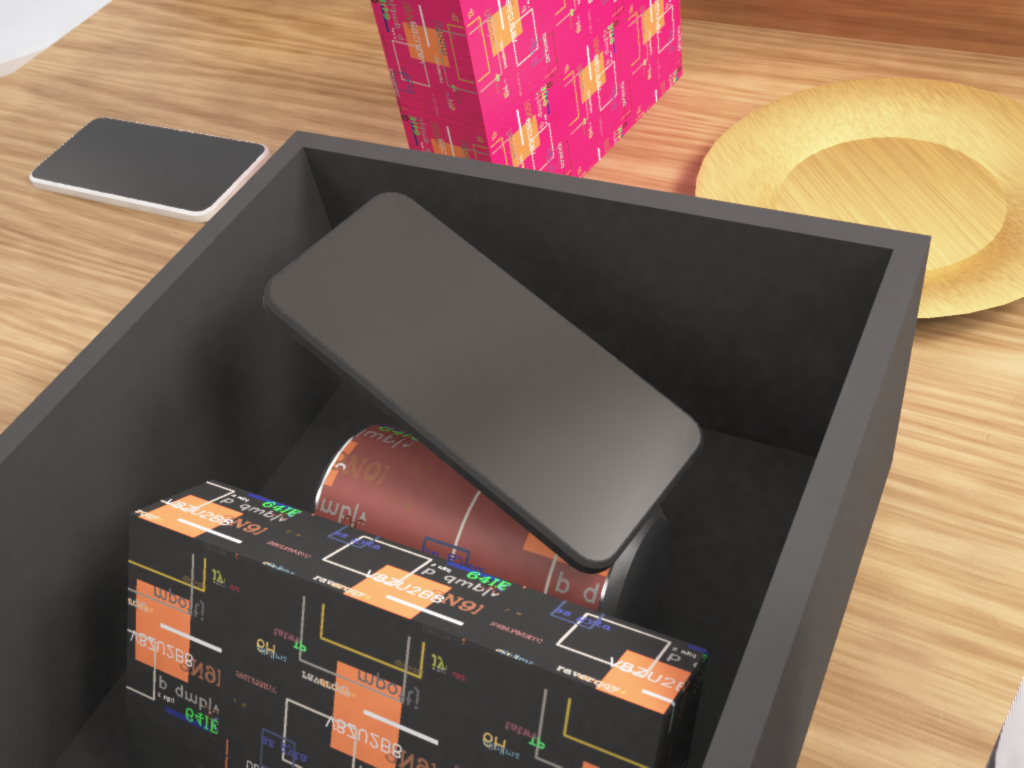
(1) Can you estimate how far the box near column 375, row 654 is from point column 744, row 514? Measure in m. Leave out the unit.
Solution: 0.180
(2) Is the gap between the camera and the box near column 375, row 654 smaller than 0.5 meters? Reply YES or NO.
Solution: YES
(3) Estimate depth: the phone near column 487, row 378. Measure in m. Leave out the unit.
Solution: 0.357
(4) What's the distance from my viewpoint to point column 795, row 612? Measure in m. Leave out the unit.
Solution: 0.264
(5) How far is it from point column 795, row 612 over to the plate near column 893, row 175? Measure in m. Leave out the unit.
Solution: 0.357
(6) I'm trying to figure out if the plate near column 893, row 175 or point column 645, row 657 is closer to the camera. Which?
Solution: point column 645, row 657
